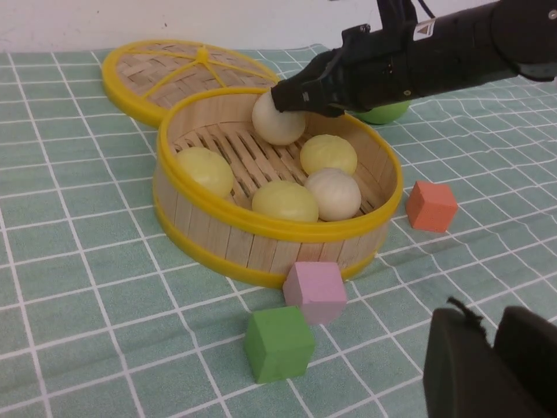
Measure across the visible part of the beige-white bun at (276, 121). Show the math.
Real size ≈ 5.5 cm
Edge pixels: (253, 107), (300, 136)
Apparent size = √((300 - 253)² + (136 - 107)²) = 55 px
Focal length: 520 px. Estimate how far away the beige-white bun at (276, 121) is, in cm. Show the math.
Distance from the camera = focal length × real size / apparent size = 520 × 5.5 / 55 = 52.0 cm
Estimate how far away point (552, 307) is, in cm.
46.2
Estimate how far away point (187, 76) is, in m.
0.599
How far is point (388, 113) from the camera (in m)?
0.658
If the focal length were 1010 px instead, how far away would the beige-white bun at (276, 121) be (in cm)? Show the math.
Distance from the camera = focal length × real size / apparent size = 1010 × 5.5 / 55 = 101.0 cm
